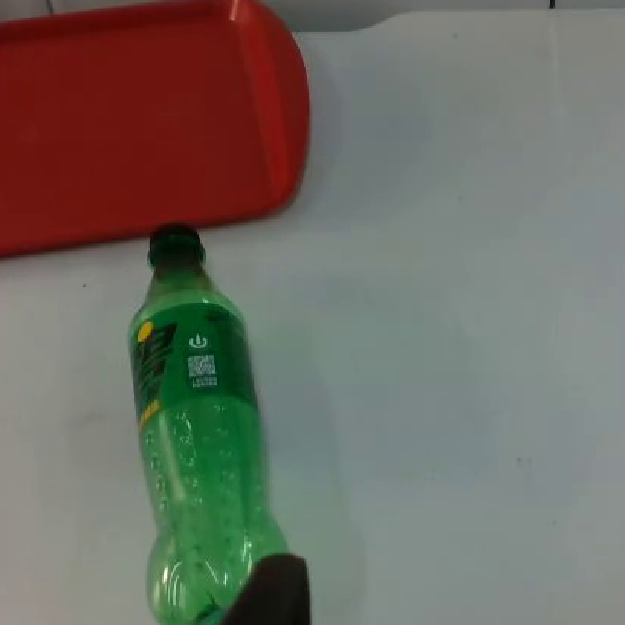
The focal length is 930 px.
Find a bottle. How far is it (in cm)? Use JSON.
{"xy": [190, 358], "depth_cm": 43.4}
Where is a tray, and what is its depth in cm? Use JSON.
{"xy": [78, 129], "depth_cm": 64.6}
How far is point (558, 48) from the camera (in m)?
0.686
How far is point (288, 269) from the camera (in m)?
0.555
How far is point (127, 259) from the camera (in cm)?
56.8
